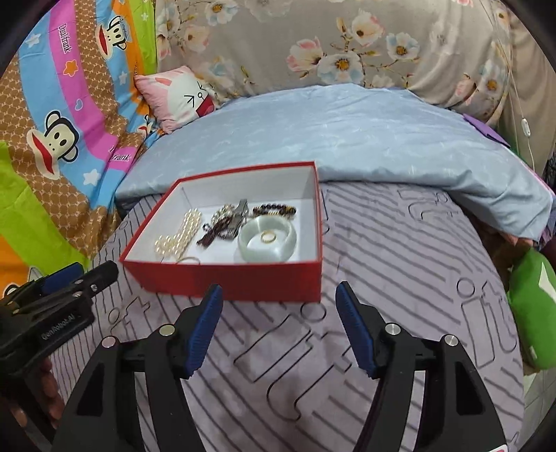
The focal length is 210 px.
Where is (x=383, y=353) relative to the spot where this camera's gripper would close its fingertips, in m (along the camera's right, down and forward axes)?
(0.037, 0.007, -0.066)

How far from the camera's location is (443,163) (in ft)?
1.012

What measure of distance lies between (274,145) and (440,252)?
14.56 inches

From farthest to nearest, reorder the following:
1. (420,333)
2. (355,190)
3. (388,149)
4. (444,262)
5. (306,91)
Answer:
(306,91)
(388,149)
(355,190)
(444,262)
(420,333)

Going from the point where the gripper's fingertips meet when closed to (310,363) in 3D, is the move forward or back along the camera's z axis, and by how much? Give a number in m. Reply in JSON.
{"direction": "forward", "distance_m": 0.032}

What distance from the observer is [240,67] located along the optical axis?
2.678ft

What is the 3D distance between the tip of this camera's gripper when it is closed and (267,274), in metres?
0.047

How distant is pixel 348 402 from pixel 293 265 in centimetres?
12.6

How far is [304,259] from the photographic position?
0.811ft

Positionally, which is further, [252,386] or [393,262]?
[393,262]

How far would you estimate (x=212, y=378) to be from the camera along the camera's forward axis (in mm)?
161

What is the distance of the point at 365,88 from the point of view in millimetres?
810

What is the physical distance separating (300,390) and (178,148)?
64.7 centimetres

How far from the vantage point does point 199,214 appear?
32.0 cm

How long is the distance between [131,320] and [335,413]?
25.1 centimetres

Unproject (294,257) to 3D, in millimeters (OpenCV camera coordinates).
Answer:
(18, 28, 251)

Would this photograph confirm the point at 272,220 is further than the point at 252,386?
Yes

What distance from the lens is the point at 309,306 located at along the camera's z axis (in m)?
0.202

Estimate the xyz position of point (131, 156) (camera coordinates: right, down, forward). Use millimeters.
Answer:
(-465, -245, 532)

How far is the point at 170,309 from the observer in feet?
0.724

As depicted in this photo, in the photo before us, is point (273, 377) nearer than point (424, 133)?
Yes

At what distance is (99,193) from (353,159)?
618mm

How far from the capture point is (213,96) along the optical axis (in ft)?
3.070

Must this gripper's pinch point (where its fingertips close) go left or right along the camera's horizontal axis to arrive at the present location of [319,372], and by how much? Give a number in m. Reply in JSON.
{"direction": "right", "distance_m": 0.033}

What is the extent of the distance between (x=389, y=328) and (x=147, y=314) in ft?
0.853

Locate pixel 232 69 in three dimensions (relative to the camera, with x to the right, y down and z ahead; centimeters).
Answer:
(-23.0, -82.0, 82.4)

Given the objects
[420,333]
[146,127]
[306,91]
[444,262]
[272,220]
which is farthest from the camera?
[306,91]
